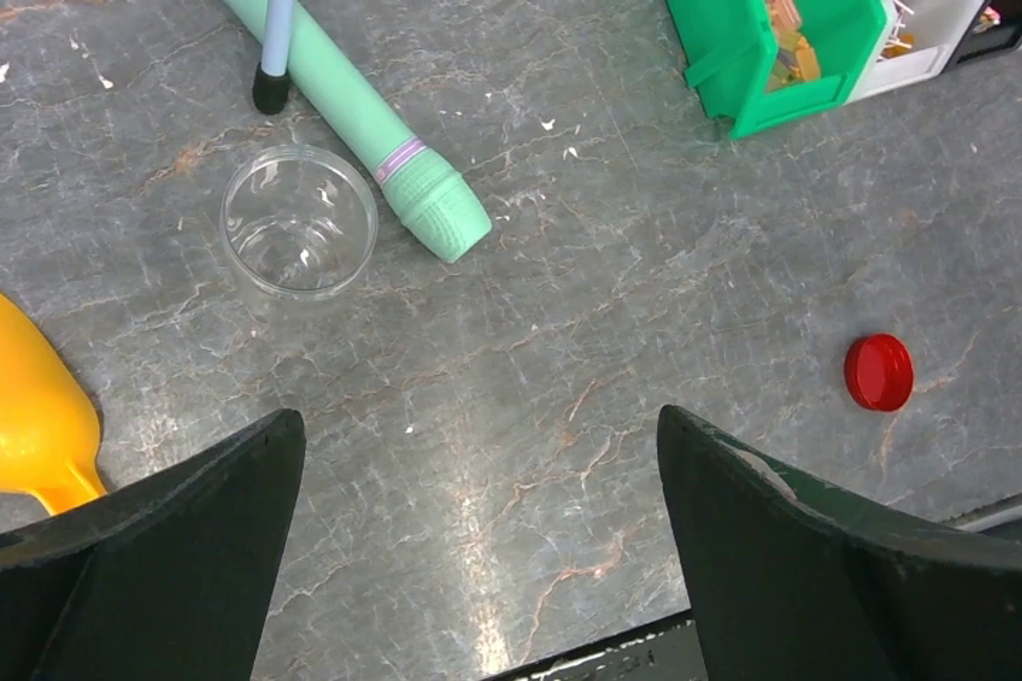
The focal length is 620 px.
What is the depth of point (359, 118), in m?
0.34
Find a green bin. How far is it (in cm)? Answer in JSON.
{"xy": [724, 27], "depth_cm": 42.1}
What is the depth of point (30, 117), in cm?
31.9
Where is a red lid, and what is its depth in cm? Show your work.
Pixel: (879, 369)
Opposite edges: (879, 334), (879, 410)
Size in pixels = 410 - 334 = 76 px
True size ~ 6.3 cm
Distance = focal length * true size / size in pixels = 620 * 6.3 / 76 = 51.4 cm
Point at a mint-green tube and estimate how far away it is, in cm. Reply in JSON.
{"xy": [427, 192], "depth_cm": 34.4}
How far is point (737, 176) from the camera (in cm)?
47.7
